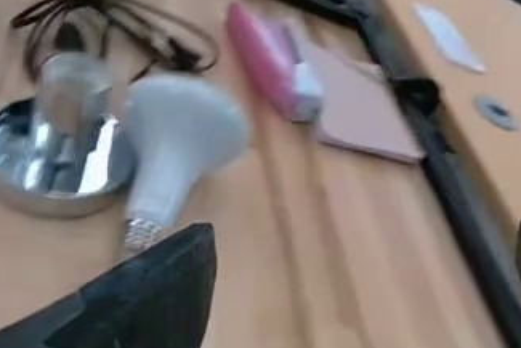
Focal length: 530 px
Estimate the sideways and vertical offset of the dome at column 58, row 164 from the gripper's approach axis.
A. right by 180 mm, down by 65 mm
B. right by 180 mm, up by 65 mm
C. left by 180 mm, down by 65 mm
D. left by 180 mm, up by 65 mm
C
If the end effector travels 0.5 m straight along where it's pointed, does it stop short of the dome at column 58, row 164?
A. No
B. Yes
A
